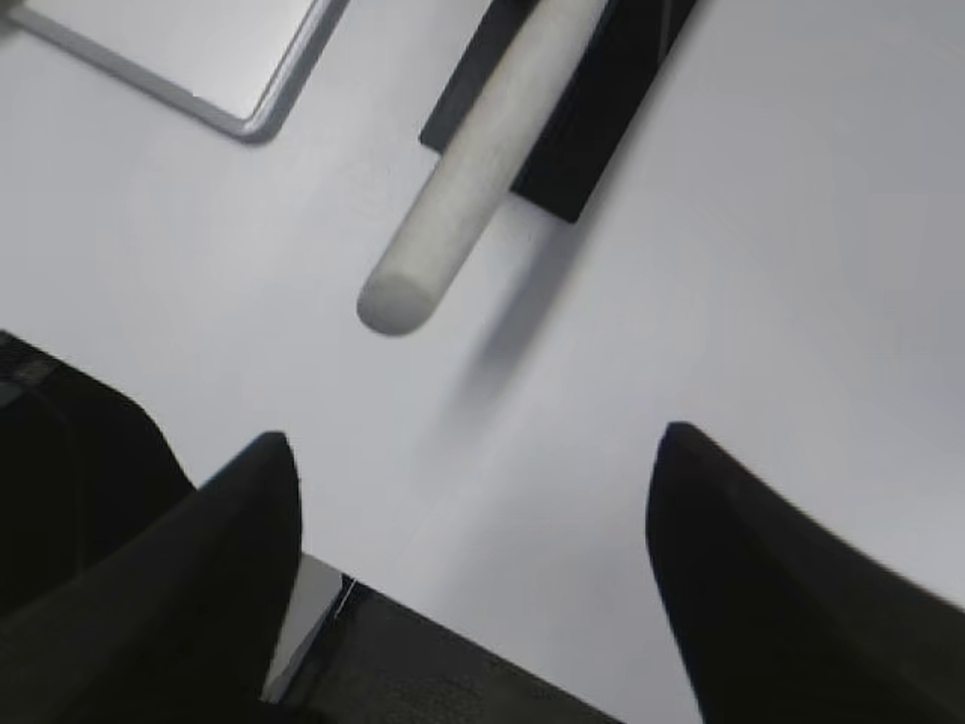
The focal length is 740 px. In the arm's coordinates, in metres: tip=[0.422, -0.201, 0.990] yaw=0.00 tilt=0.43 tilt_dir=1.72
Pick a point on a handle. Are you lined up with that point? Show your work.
Handle: pixel (484, 159)
Spot straight below the gripper: (501, 393)
Error right in the image ≈ -0.001 m
Error up in the image ≈ 0.068 m
Image right, in the arm's axes = (cos(yaw), sin(yaw)) = (cos(0.00), sin(0.00)) = (1.000, 0.000)
Image up, in the arm's axes = (-sin(yaw), cos(yaw)) = (0.000, 1.000)
Move = error right × image right + error up × image up = -0.001 × (1.000, 0.000) + 0.068 × (0.000, 1.000) = (-0.001, 0.068) m
Goal = tip + move = (0.422, -0.201) + (-0.001, 0.068) = (0.421, -0.133) m
Distance to move = √((-0.001)² + 0.068²) = 0.068 m
Lined up (within 0.02 m)? 0.068 ≥ 0.02, so no
